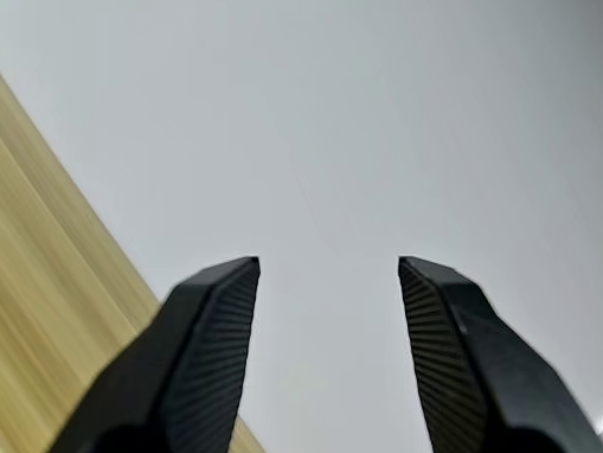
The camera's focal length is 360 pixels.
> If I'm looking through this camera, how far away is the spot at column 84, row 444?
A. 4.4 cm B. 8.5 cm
A
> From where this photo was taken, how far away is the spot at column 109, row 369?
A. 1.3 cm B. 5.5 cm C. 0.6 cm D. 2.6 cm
B
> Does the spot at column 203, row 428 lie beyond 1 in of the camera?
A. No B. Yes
B
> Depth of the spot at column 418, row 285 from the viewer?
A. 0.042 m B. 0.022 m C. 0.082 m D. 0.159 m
C
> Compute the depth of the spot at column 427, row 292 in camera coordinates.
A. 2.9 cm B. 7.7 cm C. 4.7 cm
B
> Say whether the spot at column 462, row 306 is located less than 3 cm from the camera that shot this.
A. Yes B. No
B
